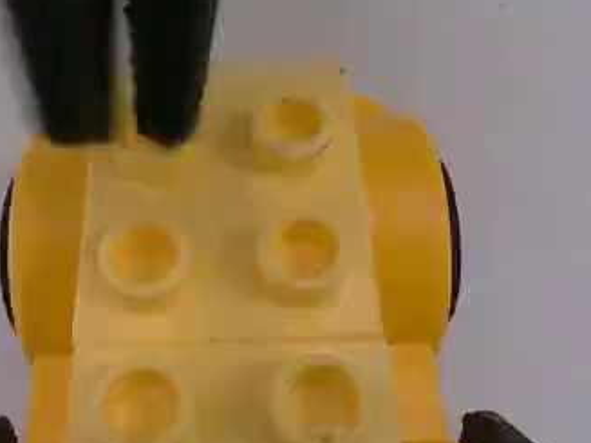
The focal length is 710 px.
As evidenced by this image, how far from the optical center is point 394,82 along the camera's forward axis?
14.6cm

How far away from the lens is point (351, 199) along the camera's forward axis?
0.252ft

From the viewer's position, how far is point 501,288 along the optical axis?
123 mm

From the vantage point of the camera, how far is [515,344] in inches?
4.67

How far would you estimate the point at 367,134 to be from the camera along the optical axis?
89 mm

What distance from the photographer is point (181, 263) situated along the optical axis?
69 millimetres

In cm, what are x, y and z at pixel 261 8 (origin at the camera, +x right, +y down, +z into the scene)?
(-0.8, -4.7, 15.5)

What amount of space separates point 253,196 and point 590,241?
0.077 meters

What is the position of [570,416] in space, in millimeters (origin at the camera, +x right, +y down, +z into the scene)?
(42, 30, 113)

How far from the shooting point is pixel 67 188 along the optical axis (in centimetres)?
8.4

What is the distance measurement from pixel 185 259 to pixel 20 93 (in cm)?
9.2

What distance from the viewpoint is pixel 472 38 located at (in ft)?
0.498

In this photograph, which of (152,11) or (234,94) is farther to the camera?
(234,94)

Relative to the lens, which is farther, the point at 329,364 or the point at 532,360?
the point at 532,360

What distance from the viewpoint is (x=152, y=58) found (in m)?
0.059

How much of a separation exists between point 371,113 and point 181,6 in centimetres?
4.2

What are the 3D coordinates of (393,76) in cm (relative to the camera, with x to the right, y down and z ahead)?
(2.0, -3.0, 14.6)

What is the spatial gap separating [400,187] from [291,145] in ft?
0.056

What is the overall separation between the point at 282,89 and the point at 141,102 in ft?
0.068

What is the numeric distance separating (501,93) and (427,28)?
2.2 cm

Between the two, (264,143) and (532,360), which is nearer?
(264,143)

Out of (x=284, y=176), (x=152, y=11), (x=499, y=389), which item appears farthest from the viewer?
(x=499, y=389)

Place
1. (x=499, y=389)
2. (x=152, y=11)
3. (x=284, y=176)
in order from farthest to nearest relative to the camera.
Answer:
(x=499, y=389), (x=284, y=176), (x=152, y=11)
